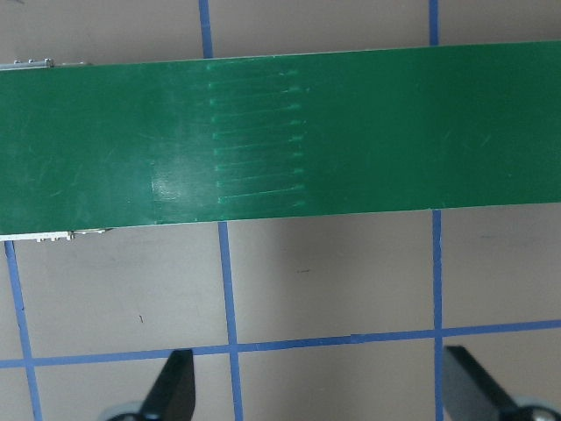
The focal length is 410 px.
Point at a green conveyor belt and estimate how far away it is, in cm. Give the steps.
Pixel: (275, 136)
Opposite edges: (276, 56), (284, 216)
Size in the image = √((284 − 276)² + (216 − 56)²) = 160 px
Physical size ≈ 14.6 cm
Depth = focal length × physical size / size in the image = 410 × 14.6 / 160 = 37.4 cm
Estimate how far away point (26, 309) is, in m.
0.465
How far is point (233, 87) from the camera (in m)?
0.370
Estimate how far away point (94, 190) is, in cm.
37.9
